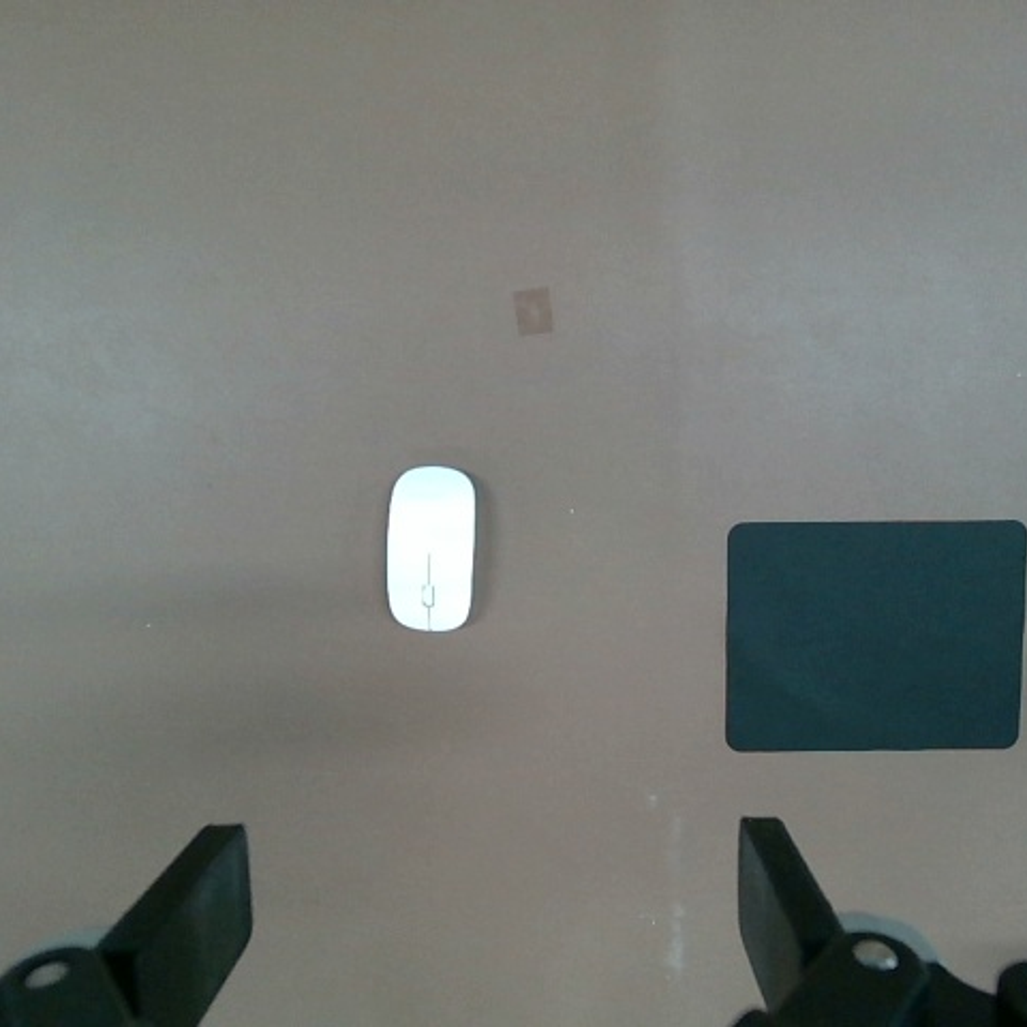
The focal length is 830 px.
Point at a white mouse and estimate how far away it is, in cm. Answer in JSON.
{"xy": [431, 548], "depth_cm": 56.3}
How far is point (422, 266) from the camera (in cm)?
55.9
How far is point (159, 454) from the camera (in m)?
0.574
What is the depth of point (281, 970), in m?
0.606
